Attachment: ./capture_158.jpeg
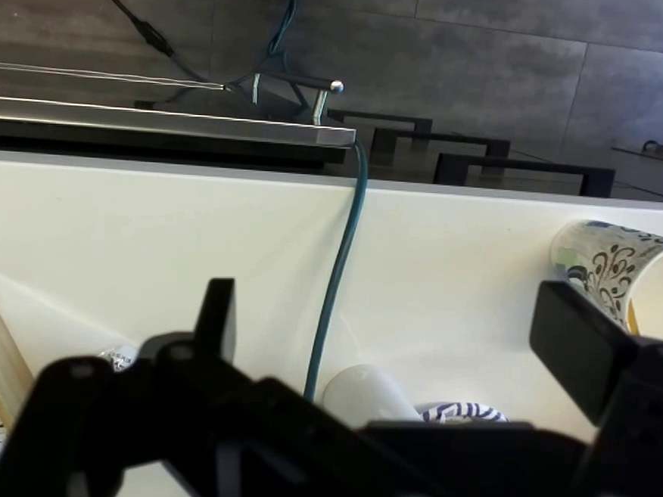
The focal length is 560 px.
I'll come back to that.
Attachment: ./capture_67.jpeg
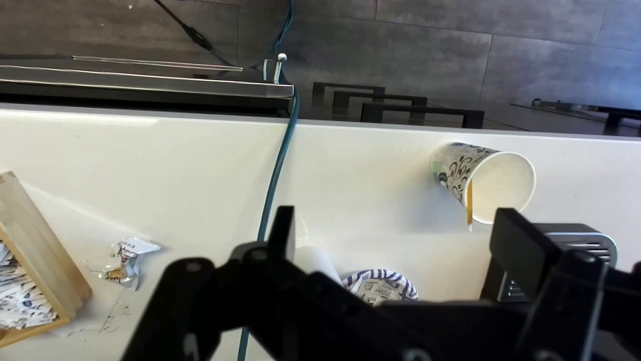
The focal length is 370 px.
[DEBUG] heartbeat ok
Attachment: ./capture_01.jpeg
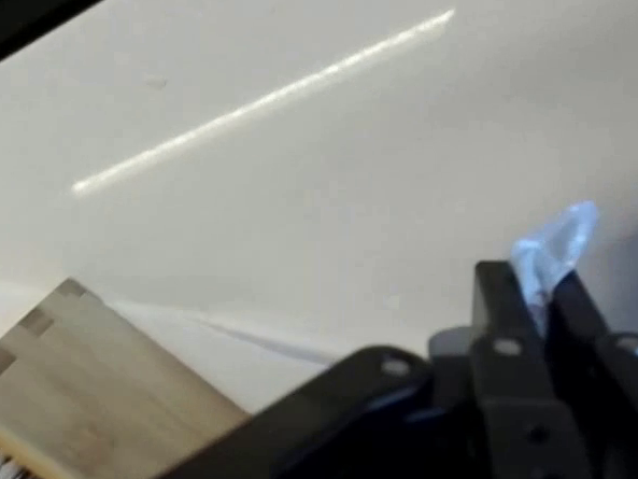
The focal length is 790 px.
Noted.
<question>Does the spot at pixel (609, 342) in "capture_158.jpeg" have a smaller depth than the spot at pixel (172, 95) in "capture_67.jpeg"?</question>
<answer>yes</answer>
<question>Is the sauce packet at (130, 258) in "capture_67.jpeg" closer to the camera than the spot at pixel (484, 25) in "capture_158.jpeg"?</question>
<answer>yes</answer>
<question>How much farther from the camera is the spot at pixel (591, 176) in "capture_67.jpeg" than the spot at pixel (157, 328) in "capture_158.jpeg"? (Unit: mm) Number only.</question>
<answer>92</answer>
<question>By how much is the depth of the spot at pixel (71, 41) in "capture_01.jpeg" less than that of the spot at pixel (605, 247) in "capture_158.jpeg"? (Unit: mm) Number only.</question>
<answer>250</answer>
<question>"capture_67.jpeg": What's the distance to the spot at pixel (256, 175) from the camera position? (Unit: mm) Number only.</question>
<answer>472</answer>
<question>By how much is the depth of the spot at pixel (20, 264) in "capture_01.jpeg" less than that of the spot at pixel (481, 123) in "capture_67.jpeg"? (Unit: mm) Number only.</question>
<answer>350</answer>
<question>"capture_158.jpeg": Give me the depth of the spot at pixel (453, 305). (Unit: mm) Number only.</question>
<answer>539</answer>
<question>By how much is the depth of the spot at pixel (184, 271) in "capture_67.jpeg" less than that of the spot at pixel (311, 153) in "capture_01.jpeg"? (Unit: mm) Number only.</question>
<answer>122</answer>
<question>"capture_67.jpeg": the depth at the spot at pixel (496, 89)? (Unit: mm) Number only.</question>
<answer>1403</answer>
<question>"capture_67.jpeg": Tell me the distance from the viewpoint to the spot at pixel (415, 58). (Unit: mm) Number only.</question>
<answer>1313</answer>
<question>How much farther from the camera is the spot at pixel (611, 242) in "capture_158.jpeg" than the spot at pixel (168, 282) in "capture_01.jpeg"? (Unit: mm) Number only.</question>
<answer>214</answer>
